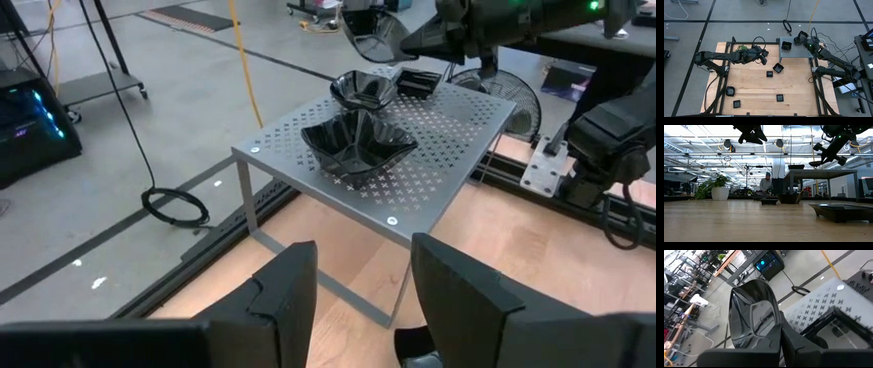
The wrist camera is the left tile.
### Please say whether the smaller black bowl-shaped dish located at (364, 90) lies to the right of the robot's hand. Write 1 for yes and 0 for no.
1

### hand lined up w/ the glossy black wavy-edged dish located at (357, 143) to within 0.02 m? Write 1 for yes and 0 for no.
0

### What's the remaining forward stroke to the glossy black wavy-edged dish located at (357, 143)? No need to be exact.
26 cm.

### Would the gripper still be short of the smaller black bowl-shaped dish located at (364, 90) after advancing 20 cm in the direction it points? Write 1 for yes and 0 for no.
1

